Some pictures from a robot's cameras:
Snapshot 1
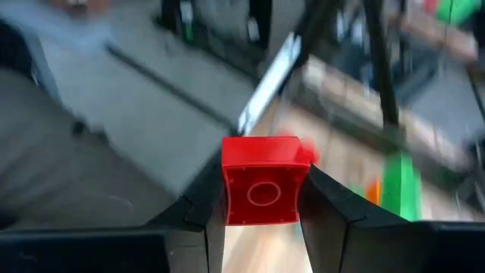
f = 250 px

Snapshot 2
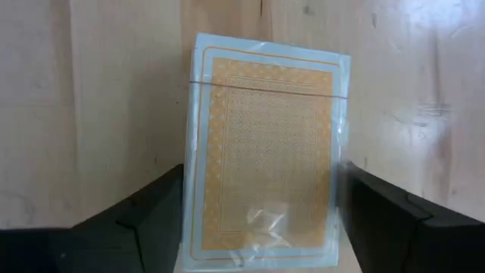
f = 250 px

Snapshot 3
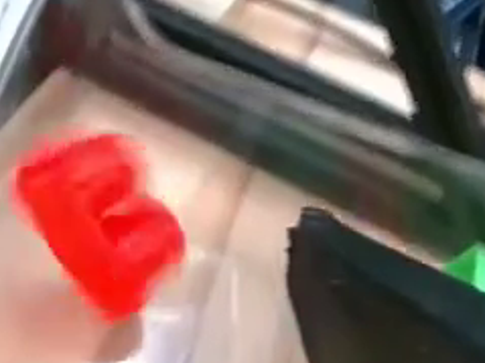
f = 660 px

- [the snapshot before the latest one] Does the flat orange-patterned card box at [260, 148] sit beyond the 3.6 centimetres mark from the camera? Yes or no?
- Yes.
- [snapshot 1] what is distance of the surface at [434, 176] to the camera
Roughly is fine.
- That's 40 centimetres.
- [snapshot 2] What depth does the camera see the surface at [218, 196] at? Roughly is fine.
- 8 centimetres from the camera.
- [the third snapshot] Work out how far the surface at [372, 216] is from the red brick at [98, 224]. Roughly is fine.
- About 15 centimetres, straight-line.
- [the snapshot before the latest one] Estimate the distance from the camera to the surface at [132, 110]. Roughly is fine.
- 9 centimetres, roughly.
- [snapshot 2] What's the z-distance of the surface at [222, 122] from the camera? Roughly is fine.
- The camera is 8 centimetres from the surface at [222, 122].
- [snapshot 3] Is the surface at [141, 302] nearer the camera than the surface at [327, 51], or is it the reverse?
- The surface at [141, 302] is in front.
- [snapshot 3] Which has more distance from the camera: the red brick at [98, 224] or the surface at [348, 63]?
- The farther one is the surface at [348, 63].
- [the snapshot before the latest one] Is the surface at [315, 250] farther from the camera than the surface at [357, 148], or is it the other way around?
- The surface at [357, 148] is further away.
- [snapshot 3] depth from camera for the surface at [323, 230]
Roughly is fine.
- About 10 centimetres from the camera.
